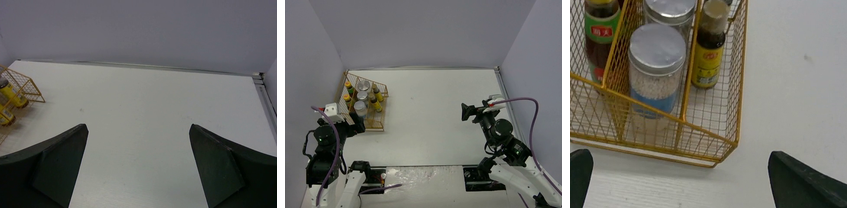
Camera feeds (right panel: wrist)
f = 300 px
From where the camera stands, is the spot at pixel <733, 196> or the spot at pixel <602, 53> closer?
The spot at pixel <602, 53> sits closer.
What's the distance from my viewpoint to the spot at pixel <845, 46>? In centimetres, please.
About 59.3 centimetres.
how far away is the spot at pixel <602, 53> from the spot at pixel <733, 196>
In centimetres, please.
That's roughly 26.7 centimetres.
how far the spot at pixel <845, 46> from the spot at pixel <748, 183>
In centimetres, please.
It comes to 34.0 centimetres.
